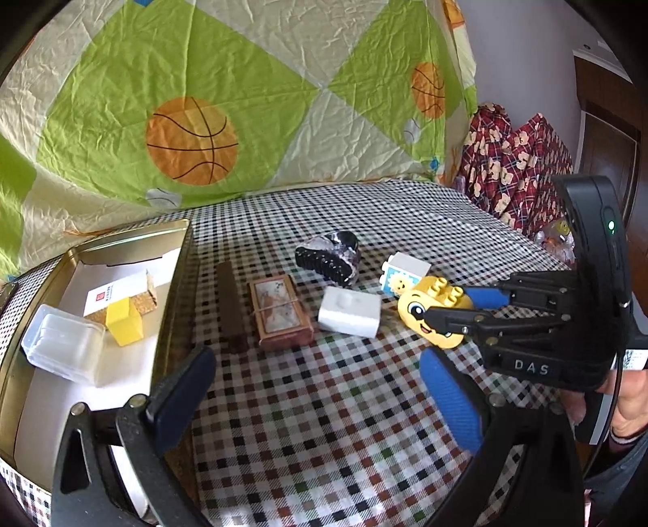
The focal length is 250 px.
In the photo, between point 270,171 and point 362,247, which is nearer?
point 362,247

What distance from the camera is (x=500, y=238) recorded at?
356 mm

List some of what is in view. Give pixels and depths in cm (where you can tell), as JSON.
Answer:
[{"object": "card", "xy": [101, 298]}, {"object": "tin", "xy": [134, 239], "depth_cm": 24.1}]

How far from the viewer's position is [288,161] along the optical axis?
41.8 cm

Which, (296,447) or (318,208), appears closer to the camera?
(296,447)

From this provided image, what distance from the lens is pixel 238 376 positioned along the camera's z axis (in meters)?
0.159

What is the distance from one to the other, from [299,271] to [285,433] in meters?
0.169

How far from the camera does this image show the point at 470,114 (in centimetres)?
56.6

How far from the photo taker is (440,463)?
106 mm

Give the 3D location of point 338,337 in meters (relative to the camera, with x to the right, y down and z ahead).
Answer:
(0.017, 0.048, 0.194)

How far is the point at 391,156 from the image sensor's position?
0.510m

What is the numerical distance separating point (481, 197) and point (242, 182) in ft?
2.227

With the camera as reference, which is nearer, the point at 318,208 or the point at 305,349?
the point at 305,349

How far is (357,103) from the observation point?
40.2cm

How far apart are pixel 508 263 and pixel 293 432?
36.7 cm

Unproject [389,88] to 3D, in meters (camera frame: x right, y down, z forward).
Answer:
(0.158, -0.410, 0.408)

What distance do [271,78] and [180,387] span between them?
44.3 cm

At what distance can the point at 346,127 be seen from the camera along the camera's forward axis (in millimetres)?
427
